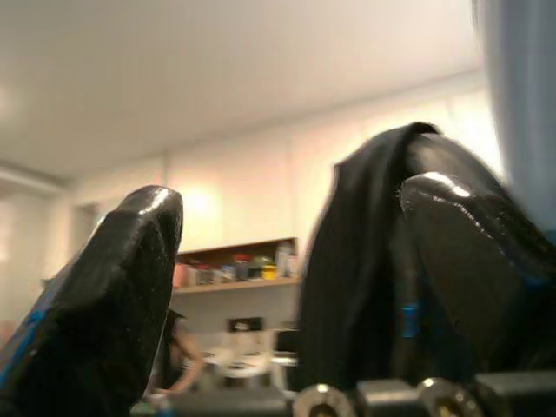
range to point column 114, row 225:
7.0 centimeters
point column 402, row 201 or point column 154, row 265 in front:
point column 154, row 265
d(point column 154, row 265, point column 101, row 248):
1.1 centimeters
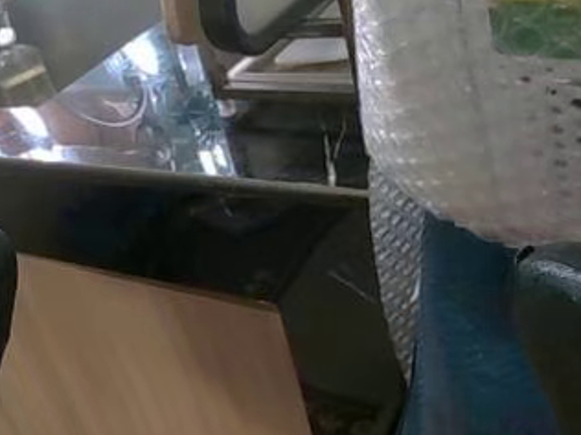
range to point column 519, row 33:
17.8 centimeters
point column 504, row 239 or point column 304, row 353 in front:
point column 504, row 239
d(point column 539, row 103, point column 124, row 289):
43.2 centimeters
